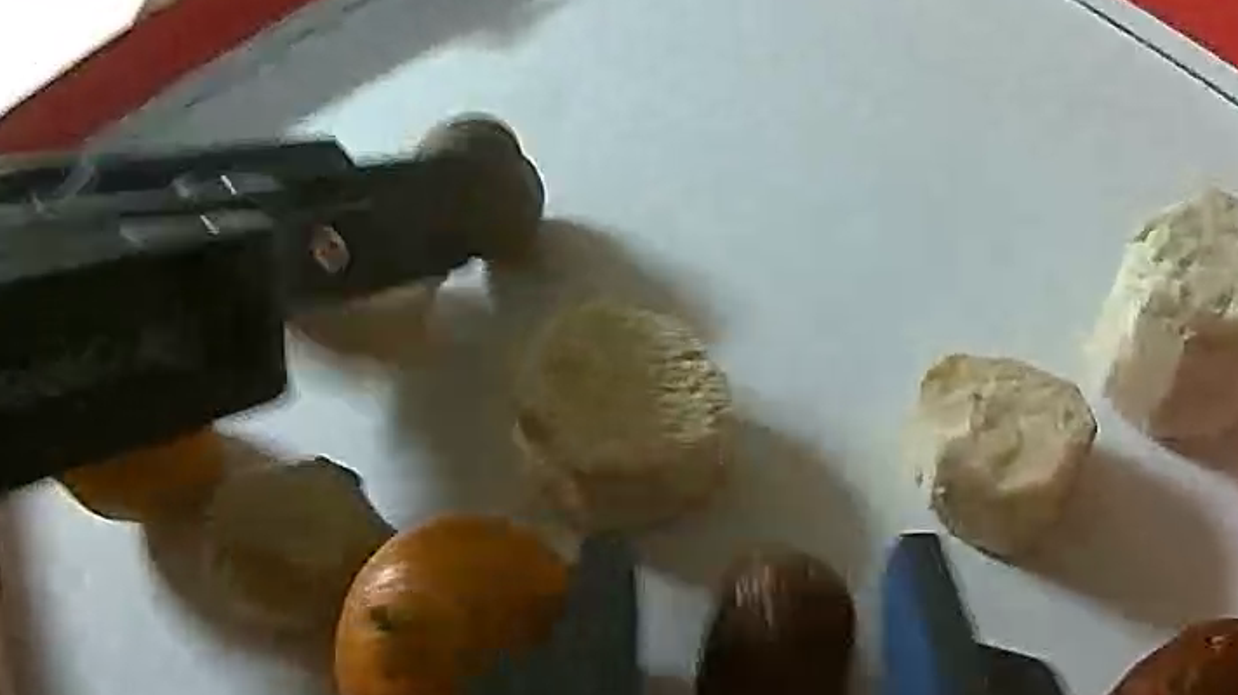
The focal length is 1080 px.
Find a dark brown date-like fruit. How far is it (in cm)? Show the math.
Pixel: (772, 659)
Opposite edges: (698, 657), (853, 674)
Size in the image = √((853 − 698)² + (674 − 657)²) = 156 px
Real size ≈ 1.9 cm
Distance = focal length × real size ÷ size in the image = 1080 × 1.9 ÷ 156 = 13.2 cm
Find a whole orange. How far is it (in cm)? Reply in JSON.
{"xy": [447, 612], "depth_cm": 11.5}
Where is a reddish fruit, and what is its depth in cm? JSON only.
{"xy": [1195, 681], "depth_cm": 11.8}
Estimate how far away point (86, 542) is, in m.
0.166
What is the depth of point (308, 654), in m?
0.149
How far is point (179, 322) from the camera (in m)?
0.078
